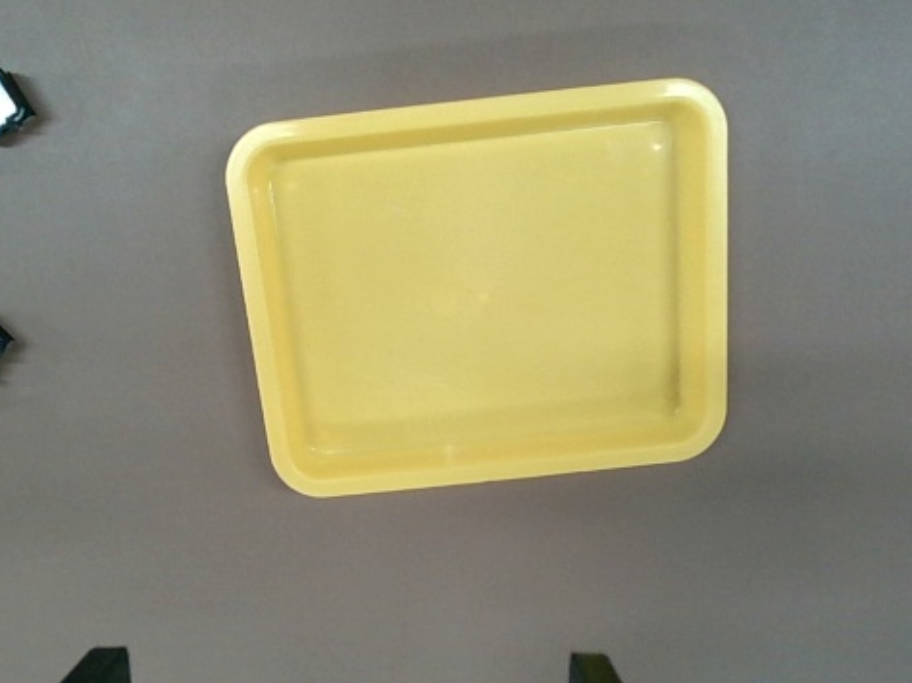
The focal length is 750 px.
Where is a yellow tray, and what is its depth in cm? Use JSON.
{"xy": [480, 110], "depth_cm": 49.7}
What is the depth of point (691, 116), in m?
0.495
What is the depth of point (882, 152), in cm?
51.6
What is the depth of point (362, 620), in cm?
61.5
